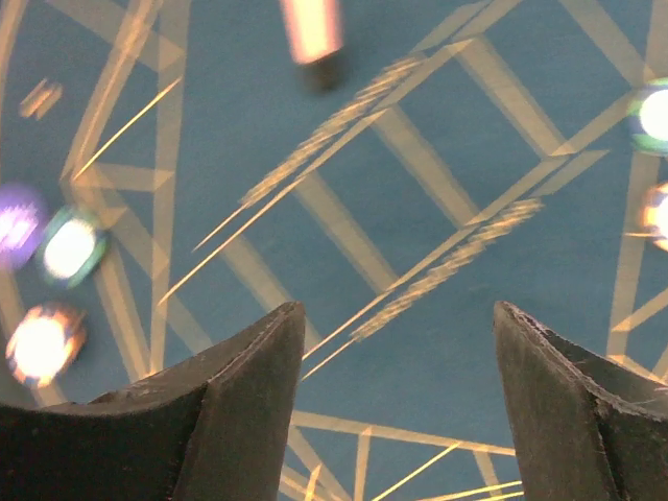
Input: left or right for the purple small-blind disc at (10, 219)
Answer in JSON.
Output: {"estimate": "left"}
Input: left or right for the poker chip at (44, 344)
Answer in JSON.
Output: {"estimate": "left"}
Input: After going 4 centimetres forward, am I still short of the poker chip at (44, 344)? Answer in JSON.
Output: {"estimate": true}
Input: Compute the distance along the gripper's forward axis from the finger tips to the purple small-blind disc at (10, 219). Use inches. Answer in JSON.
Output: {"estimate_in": 5.7}
